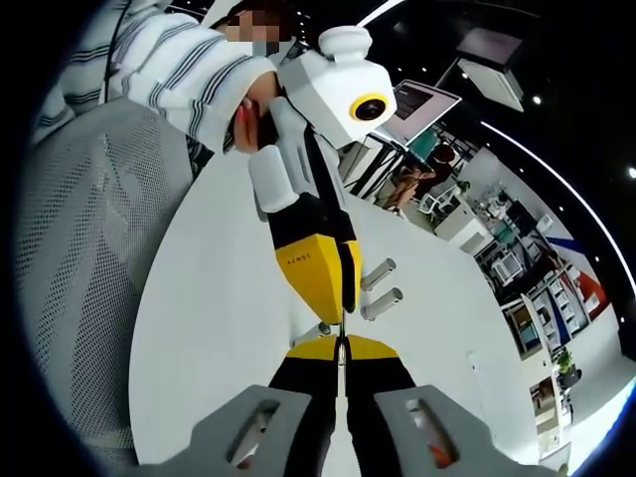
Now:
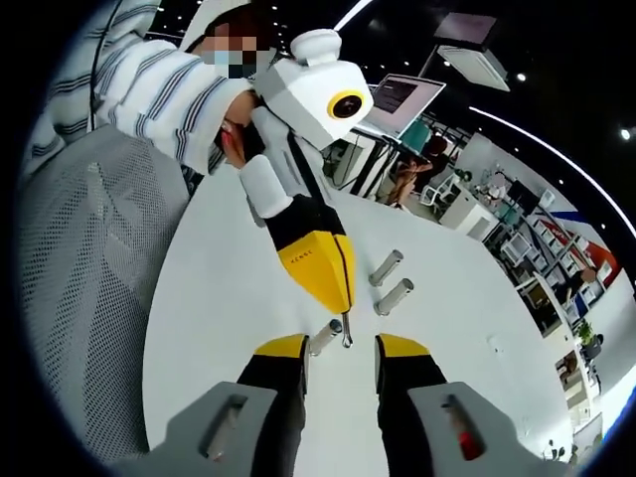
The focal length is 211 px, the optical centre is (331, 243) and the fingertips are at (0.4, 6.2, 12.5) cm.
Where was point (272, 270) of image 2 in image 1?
[267, 269]
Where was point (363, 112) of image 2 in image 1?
[384, 118]
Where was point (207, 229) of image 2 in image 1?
[207, 214]
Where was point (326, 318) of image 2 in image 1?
[314, 320]
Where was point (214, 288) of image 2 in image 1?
[208, 279]
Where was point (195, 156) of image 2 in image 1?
[210, 130]
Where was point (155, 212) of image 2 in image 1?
[157, 188]
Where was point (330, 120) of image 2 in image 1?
[351, 121]
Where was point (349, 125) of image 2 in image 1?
[368, 129]
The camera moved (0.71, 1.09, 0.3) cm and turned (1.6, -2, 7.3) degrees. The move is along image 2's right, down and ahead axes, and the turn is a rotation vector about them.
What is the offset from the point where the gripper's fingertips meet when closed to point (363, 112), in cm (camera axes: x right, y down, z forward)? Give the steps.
Match in image 1: (384, 118)
Lens distortion: too large to triangulate
Depth ~ 13.7 cm
Right of the camera ~ 2.4 cm
Down from the camera ~ -9.9 cm
Offset = (right, down, depth) - fingertips = (2.4, -9.9, 13.7) - (0.4, 6.2, 12.5) = (2.0, -16.1, 1.2) cm
Would the fingertips close on that exact spot? no
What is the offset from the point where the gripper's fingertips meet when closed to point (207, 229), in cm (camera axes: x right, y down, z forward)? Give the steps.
Match in image 1: (207, 214)
Lens distortion: too large to triangulate
Depth ~ 25.8 cm
Right of the camera ~ -17.4 cm
Down from the camera ~ -2.0 cm
Offset = (right, down, depth) - fingertips = (-17.4, -2.0, 25.8) - (0.4, 6.2, 12.5) = (-17.8, -8.2, 13.3) cm
Would the fingertips close on that exact spot? no
